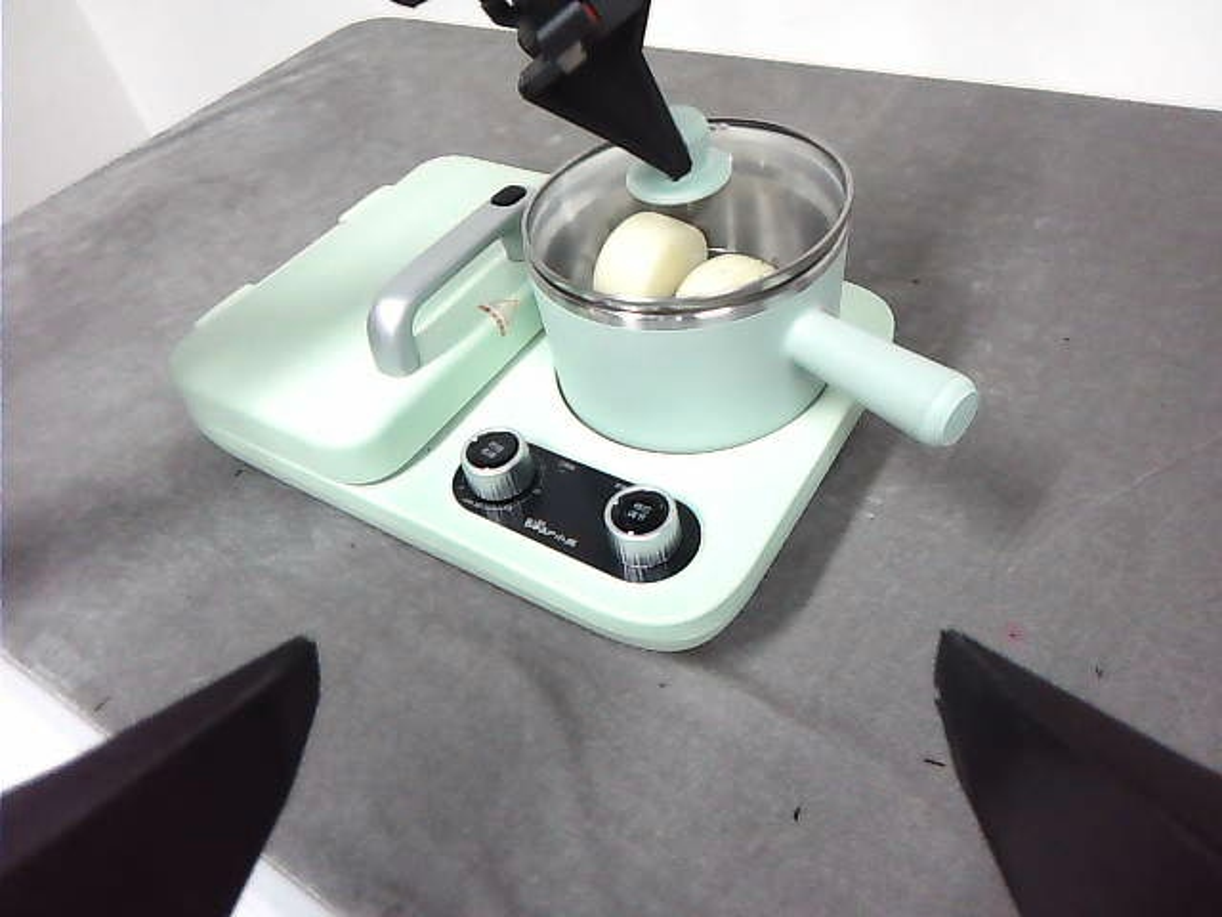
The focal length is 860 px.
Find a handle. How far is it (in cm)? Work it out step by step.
Pixel: (499, 218)
Edge pixels: (374, 356), (525, 196)
Size in pixels = √((525 − 374)² + (356 − 196)²) = 220 px
Physical size ≈ 12.3 cm
Distance = focal length × physical size / size in pixels = 860 × 12.3 / 220 = 48.1 cm
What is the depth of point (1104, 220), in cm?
59.4
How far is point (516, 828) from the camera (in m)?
0.367
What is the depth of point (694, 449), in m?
0.423
